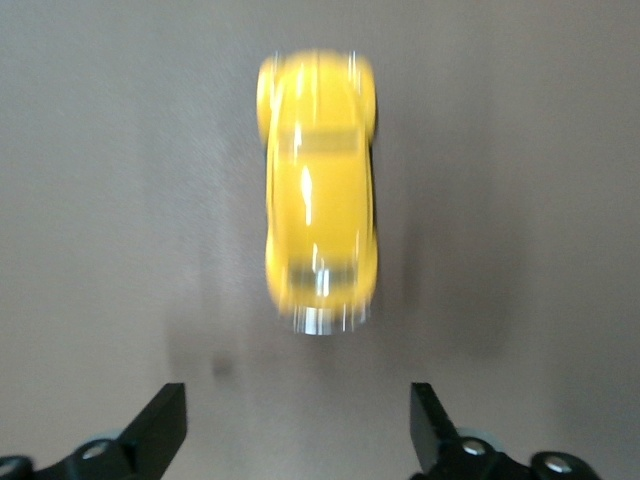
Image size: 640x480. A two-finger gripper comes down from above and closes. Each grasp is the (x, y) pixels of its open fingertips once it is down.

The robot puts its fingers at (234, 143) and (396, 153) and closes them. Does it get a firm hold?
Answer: Yes

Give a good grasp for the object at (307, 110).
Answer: [[243, 190], [392, 190]]

